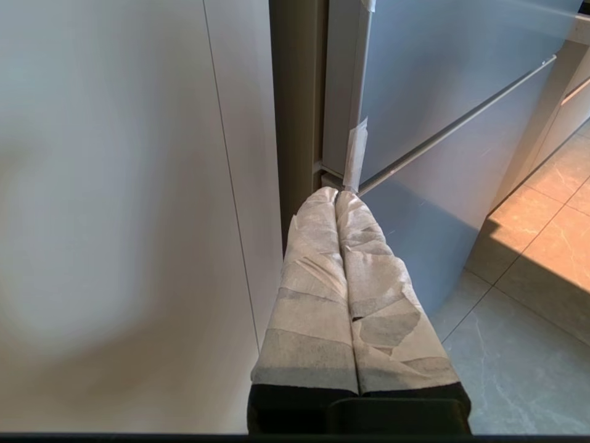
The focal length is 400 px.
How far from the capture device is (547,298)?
4.258 feet

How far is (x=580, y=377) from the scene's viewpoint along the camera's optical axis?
1116 millimetres

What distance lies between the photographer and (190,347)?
54.2 centimetres

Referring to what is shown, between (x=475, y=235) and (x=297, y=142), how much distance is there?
774 mm

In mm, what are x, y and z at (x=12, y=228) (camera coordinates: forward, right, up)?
(292, -205, -5)

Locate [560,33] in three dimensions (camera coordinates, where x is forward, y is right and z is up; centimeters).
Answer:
(71.2, 46.4, 33.0)

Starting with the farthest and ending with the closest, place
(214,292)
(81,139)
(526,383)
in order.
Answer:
(526,383)
(214,292)
(81,139)

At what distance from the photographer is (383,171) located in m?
0.512

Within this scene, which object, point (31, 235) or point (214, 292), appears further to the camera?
point (214, 292)

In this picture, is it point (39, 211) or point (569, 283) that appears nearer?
point (39, 211)

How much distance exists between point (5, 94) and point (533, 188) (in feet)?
5.999

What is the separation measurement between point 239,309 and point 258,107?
30.3 cm

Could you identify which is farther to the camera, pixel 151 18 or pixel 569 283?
pixel 569 283

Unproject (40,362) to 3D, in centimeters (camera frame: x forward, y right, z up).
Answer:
(37.3, -23.6, -13.1)

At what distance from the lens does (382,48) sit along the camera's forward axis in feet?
1.190

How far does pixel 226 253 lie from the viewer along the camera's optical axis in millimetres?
488

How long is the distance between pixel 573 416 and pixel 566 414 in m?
0.016

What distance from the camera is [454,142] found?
619mm

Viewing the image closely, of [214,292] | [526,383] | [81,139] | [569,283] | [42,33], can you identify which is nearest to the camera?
[42,33]

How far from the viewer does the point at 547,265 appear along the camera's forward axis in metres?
1.390

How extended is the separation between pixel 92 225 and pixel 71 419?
25.3 centimetres

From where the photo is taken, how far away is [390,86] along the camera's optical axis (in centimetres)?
40.6

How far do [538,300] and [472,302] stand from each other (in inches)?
8.53
